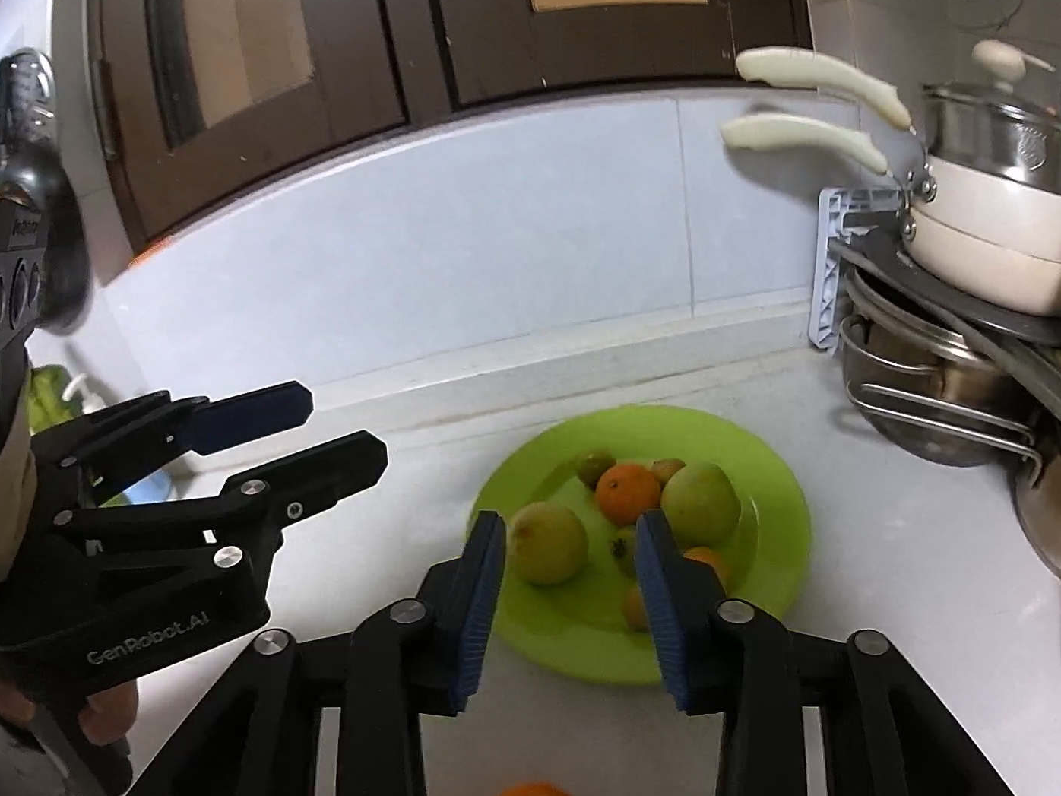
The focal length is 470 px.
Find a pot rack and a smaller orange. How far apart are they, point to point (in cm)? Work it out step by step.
Pot rack: pixel (856, 225), depth ~ 33.1 cm
Smaller orange: pixel (628, 489), depth ~ 27.6 cm
Offset across the image ~ 29.5 cm
Depth offset = 33.1 - 27.6 = 5.5 cm
Straight-line distance = sqrt(offset across the image**2 + depth offset**2) = sqrt(29.5**2 + 5.5**2) = 30.0 cm
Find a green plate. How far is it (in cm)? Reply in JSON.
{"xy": [569, 626], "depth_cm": 23.7}
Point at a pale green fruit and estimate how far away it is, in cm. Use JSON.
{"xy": [700, 503], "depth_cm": 25.2}
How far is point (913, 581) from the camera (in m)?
0.216
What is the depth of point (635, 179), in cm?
33.7
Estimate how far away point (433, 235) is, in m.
0.341
